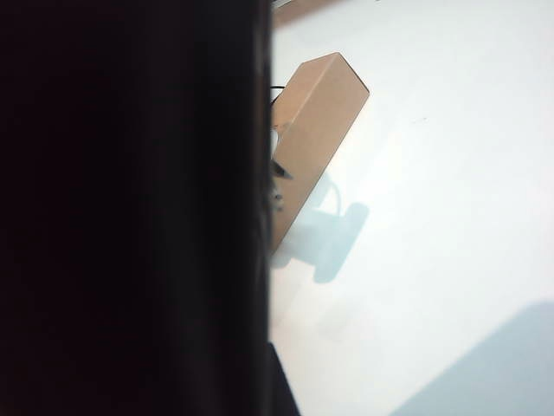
Q1. Depth ordering question: the surface at (528, 370) in front of the surface at (435, 87) relative to the camera?
A1. Yes

Q2. In terms of distance from the camera, does the surface at (394, 318) exceed the surface at (486, 337)?
A2. Yes

Q3. In this image, is the surface at (425, 242) over 10 centimeters away from the camera?
A3. Yes

Q4. Determine whether the surface at (497, 236) or the surface at (422, 14) is closer to the camera.
A4. The surface at (497, 236), it seems.

Q5. What's the distance between the surface at (425, 242) and the surface at (486, 337)?
A5. Estimated: 8.3 centimeters.

Q6. How far off is the surface at (435, 87) from the surface at (497, 236)?
A6. About 19.0 centimeters apart.

